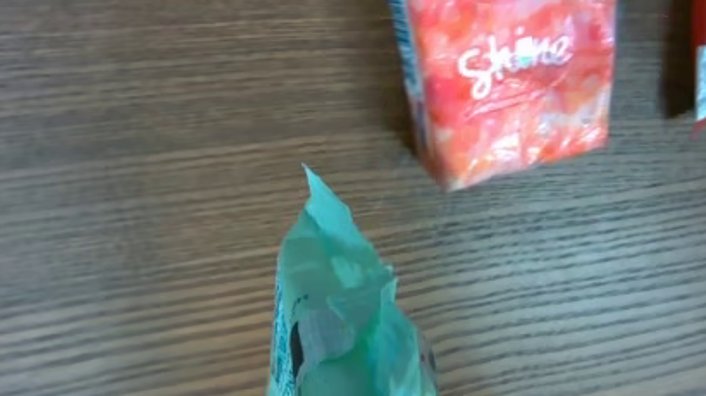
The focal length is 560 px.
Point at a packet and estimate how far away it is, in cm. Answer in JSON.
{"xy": [501, 9], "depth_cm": 13.6}
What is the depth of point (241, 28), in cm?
14.8
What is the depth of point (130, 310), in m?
0.18
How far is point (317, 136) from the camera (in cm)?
16.8
